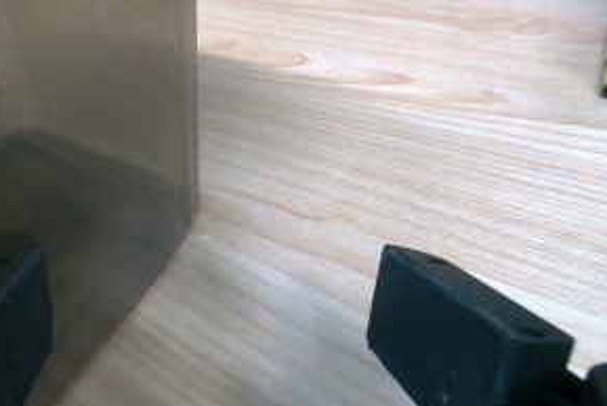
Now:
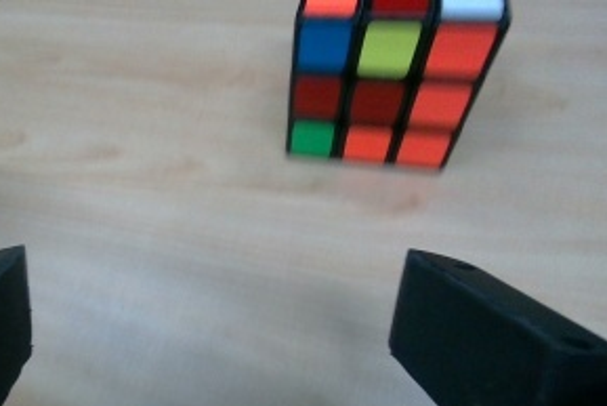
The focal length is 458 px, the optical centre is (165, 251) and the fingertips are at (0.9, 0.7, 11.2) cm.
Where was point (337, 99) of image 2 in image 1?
out of view
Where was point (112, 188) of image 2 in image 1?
[410, 109]
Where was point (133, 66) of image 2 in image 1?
[405, 8]
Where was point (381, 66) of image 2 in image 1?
out of view
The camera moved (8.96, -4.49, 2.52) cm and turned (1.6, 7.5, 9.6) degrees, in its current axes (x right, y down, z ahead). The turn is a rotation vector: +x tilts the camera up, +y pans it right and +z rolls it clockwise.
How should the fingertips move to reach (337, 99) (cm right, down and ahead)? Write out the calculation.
In image 1: out of view, so can't triangulate
Estimated depth ≈ 15.3 cm
Right of the camera = (x − centre x) × depth ÷ focal length = (337 − 165) × 15.3 ÷ 458 = 5.7 cm
Down from the camera = (y − centre y) × depth ÷ focal length = (99 − 251) × 15.3 ÷ 458 = -5.1 cm
Offset = (right, down, depth) − fingertips = (5.7, -5.1, 15.3) − (0.9, 0.7, 11.2) = (4.8, -5.8, 4.1) cm
Between the fingers? no
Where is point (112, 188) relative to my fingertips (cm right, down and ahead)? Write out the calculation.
In image 1: (410, 109)
Lens distortion: small
With the camera's turn undone = (410, 109) rotated by (-1.6, -7.5, -9.6) degrees = (312, 99)
Parallax in x = 312 − 112 = 200 px
Pixels from centre = 312 − 165 = 147 px
Depth = (focal length × move right − pixels from centre × move ahead) ÷ parallax = (458 × 8.96 − 147 × 2.52) ÷ 200 = (4103.68 − 370.44) ÷ 200 = 3733.24 ÷ 200 = 18.7 cm
Right of the camera = (x − centre x) × depth ÷ focal length = (112 − 165) × 18.7 ÷ 458 = -2.2 cm
Down from the camera = (y − centre y) × depth ÷ focal length = (188 − 251) × 18.7 ÷ 458 = -2.6 cm
Offset = (right, down, depth) − fingertips = (-2.2, -2.6, 18.7) − (0.9, 0.7, 11.2) = (-3.1, -3.3, 7.5) cm
Between the fingers? no
